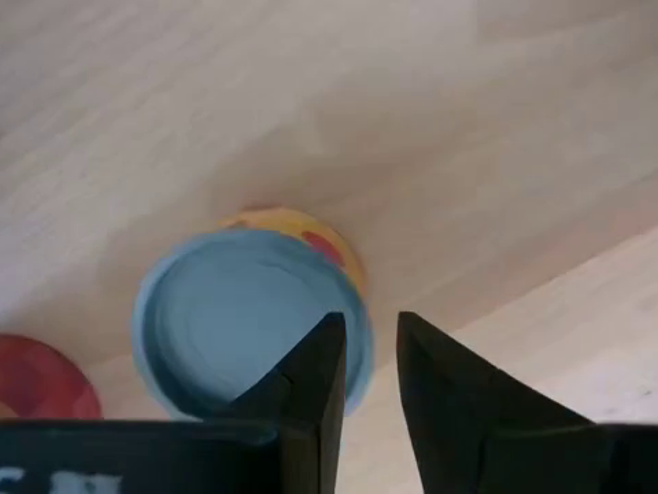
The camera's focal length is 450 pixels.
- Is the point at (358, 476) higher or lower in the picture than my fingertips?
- In the picture, the point at (358, 476) appears lower than the fingertips.
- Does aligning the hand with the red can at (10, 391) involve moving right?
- no
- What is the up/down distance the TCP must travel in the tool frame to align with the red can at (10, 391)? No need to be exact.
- Move 31 mm down.
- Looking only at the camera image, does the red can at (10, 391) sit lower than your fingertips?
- Yes.
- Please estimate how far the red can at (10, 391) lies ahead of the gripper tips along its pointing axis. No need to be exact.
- About 15 mm along the axis.
